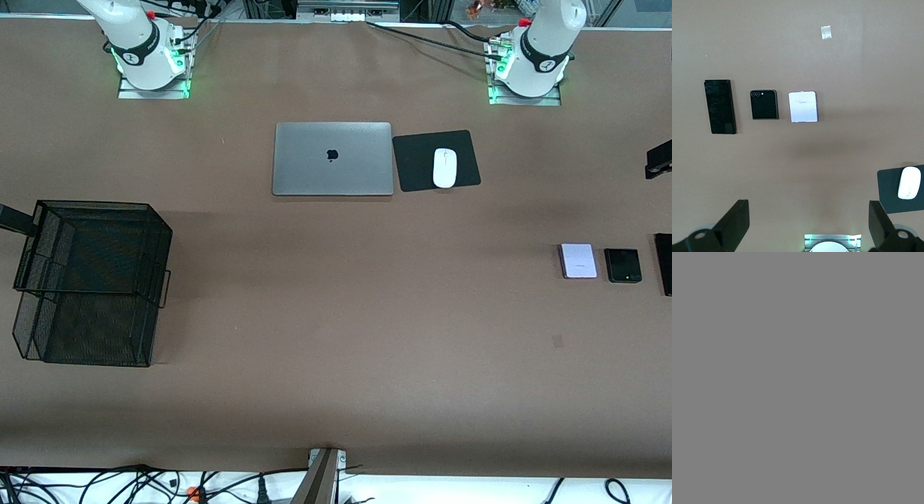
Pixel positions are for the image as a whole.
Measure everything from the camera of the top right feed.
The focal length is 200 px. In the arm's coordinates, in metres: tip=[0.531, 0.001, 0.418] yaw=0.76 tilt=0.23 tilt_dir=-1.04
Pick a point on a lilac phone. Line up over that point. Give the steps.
Lilac phone: pixel (803, 107)
Spot straight below the gripper: (826, 103)
Error right in the image ≈ -0.064 m
Error up in the image ≈ -0.008 m
Image right, in the arm's axes = (cos(yaw), sin(yaw)) = (cos(0.76), sin(0.76)) = (0.725, 0.689)
Image up, in the arm's axes = (-sin(yaw), cos(yaw)) = (-0.689, 0.725)
Move = error right × image right + error up × image up = -0.064 × (0.725, 0.689) + (-0.008) × (-0.689, 0.725) = (-0.041, -0.050) m
New position = tip + move = (0.531, 0.001) + (-0.041, -0.050) = (0.490, -0.049) m
Length of the move = √((-0.041)² + (-0.050)²) = 0.065 m
Lined up before moving (within 0.02 m)? 0.065 ≥ 0.02, so no
